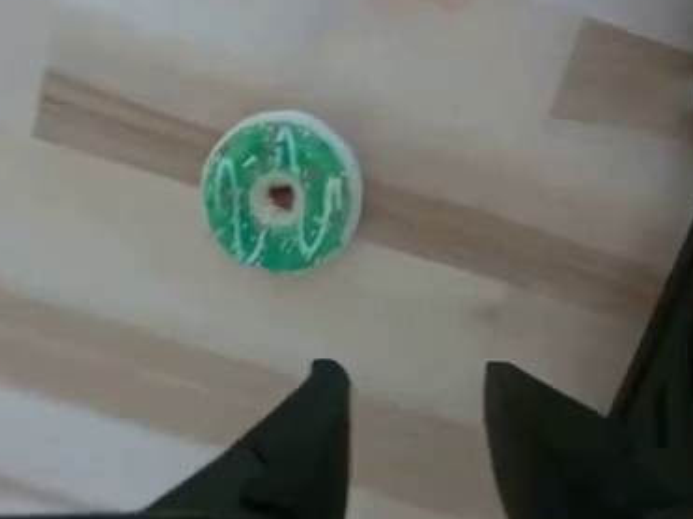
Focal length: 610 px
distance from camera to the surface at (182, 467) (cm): 21.5
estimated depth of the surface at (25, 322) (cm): 20.4
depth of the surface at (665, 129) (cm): 18.8
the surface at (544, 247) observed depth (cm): 19.6
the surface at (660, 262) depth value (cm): 19.6
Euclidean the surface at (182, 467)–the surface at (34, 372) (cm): 6.0
